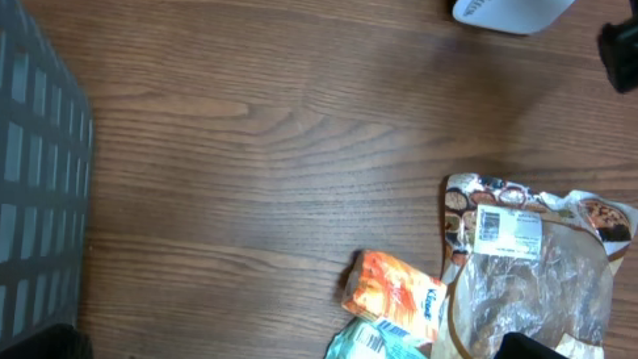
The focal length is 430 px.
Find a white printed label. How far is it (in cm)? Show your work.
Pixel: (507, 238)
Edges: (477, 228), (541, 236)
Span in the image = sqrt((541 - 477)^2 + (236 - 228)^2) = 64 px
True span: about 4.9 cm
Distance = focal length * true span / span in the image = 430 * 4.9 / 64 = 32.9 cm
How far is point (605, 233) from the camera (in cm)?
33.6
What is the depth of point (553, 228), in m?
0.338
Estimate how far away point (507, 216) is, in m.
0.344
